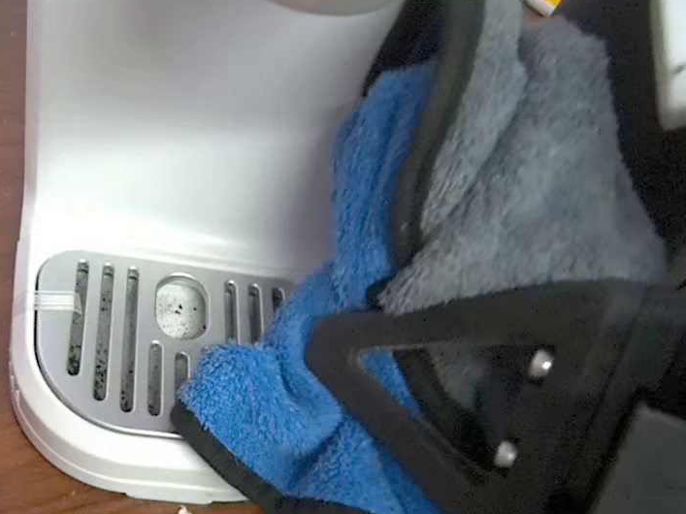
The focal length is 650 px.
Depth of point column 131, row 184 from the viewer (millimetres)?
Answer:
228 mm
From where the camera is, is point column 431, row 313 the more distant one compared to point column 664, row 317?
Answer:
yep
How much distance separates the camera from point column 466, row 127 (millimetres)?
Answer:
187 mm
